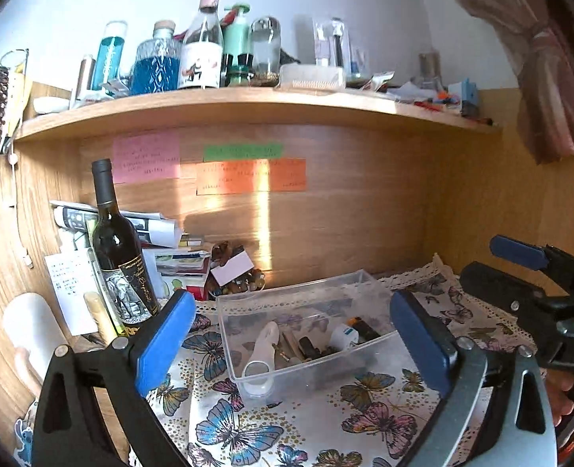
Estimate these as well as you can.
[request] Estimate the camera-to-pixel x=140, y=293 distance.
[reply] 275mm
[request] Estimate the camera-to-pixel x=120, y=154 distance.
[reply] 364mm
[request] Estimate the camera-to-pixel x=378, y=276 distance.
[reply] 523mm
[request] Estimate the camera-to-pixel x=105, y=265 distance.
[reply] 242mm
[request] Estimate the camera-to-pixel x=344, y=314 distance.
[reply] 414mm
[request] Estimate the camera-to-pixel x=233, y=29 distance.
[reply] 278mm
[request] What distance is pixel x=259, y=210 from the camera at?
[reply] 465mm
